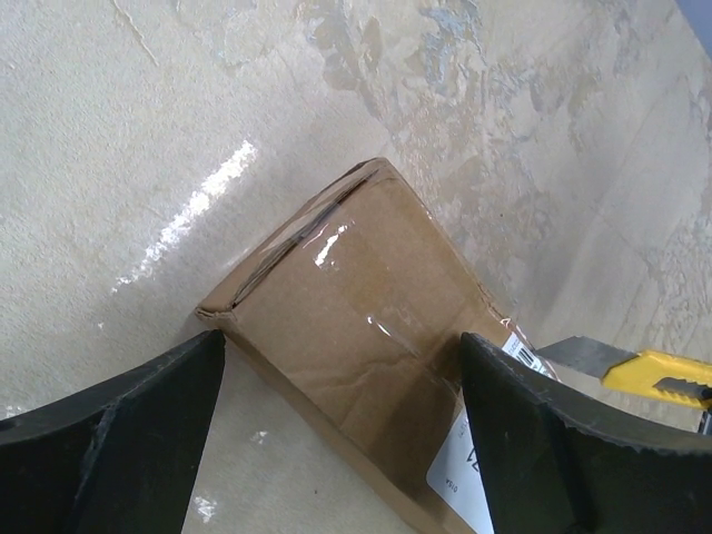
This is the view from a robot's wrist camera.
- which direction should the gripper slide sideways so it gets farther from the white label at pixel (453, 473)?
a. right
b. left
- b
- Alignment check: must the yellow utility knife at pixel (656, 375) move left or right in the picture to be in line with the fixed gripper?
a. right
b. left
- b
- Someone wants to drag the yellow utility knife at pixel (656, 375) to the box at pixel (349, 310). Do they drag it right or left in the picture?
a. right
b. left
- b
